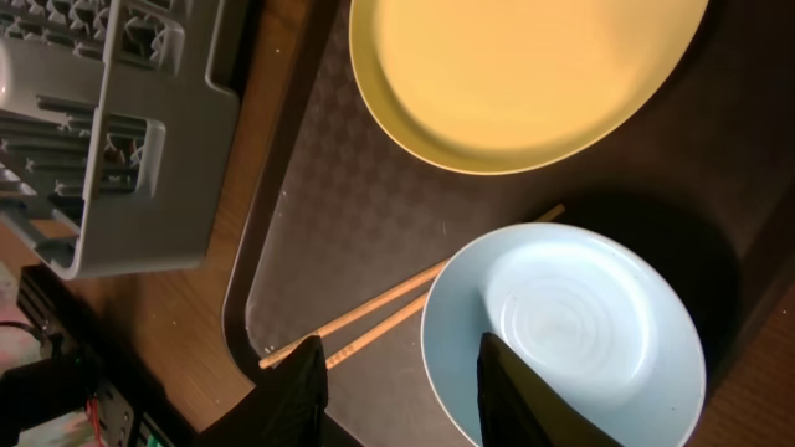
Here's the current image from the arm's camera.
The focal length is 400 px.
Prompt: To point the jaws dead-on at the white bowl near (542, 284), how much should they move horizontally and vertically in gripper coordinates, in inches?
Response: In the gripper frame, pointing the fingers straight at the white bowl near (542, 284) calls for a shift of 3.2 inches right and 2.0 inches down.

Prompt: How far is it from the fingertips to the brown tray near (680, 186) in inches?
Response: Around 6.9 inches, I'd say.

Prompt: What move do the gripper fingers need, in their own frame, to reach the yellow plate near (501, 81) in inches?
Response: To get to the yellow plate near (501, 81): 2.4 inches right, 1.9 inches up and 6.7 inches forward.

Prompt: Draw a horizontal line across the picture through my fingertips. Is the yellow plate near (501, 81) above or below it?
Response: In the picture, the yellow plate near (501, 81) is above the fingertips.

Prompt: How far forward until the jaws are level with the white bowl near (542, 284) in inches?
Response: About 4.5 inches.

